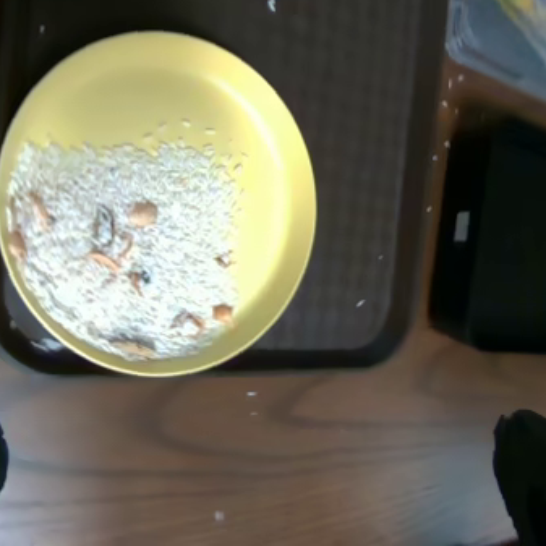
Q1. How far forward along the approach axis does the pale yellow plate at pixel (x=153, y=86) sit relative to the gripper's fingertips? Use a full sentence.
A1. Moving straight along its axis, the tool tip reaches the level of the pale yellow plate at pixel (x=153, y=86) after 23.1 centimeters.

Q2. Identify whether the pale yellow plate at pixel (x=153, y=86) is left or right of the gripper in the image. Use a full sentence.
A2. In this image, the pale yellow plate at pixel (x=153, y=86) sits on the gripper's left.

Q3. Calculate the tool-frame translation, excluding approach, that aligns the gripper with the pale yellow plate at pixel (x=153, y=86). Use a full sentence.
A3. The alignment correction needed for the pale yellow plate at pixel (x=153, y=86) in gripper coordinates is 5.1 centimeters left and 2.8 centimeters up.

